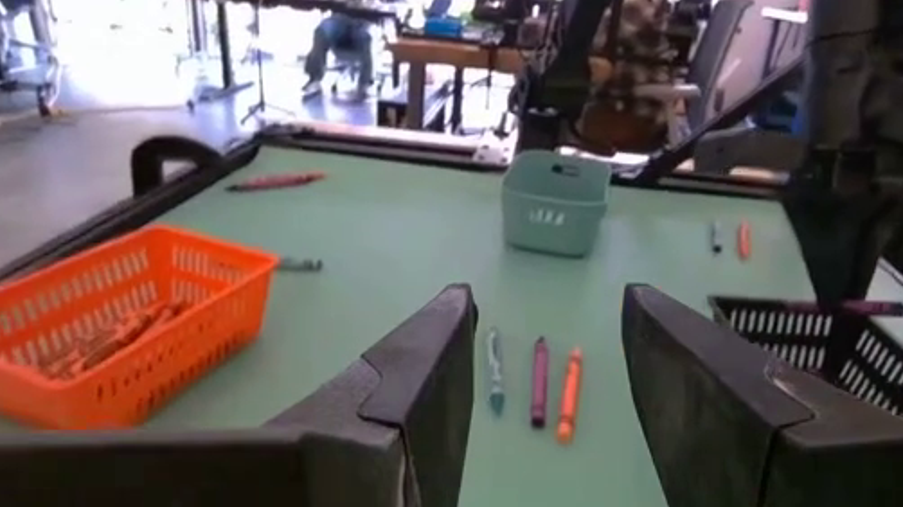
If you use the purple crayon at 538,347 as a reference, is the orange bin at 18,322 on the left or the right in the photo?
left
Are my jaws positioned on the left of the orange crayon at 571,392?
yep
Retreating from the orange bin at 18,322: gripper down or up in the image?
up
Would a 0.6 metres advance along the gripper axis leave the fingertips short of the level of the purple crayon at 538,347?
nope
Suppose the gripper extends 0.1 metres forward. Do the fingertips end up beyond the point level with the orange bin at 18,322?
nope
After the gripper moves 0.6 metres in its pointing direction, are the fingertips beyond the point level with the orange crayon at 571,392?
yep
